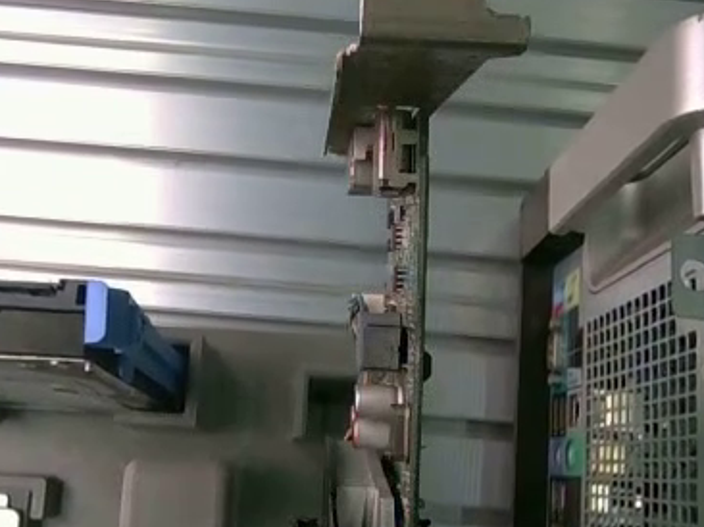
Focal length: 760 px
what is distance of the spot at pixel (156, 102) to the camera
Answer in a sentence. Looking through the camera, the spot at pixel (156, 102) is about 38.3 centimetres away.
If you stretched a string from the spot at pixel (237, 243) straight to the spot at pixel (610, 77), how long would it be? Answer in a sentence. The estimated distance from the spot at pixel (610, 77) to the spot at pixel (237, 243) is 21.0 centimetres.
How much more remote from the camera is the spot at pixel (610, 77) than the spot at pixel (412, 185)? Answer in a sentence. The offset in depth of the spot at pixel (610, 77) relative to the spot at pixel (412, 185) is 26.0 centimetres.
From this vantage point, how far off is the spot at pixel (299, 75)? Answer in a sentence. In this image, the depth of the spot at pixel (299, 75) is roughly 39.1 centimetres.
Measure how far the spot at pixel (412, 185) and the spot at pixel (70, 441) are from each other. Answer in a sentence. The segment joining the spot at pixel (412, 185) and the spot at pixel (70, 441) has a length of 25.1 centimetres.
Let me know the depth of the spot at pixel (70, 441). Answer in a sentence. The camera sees the spot at pixel (70, 441) at a depth of 32.9 centimetres.
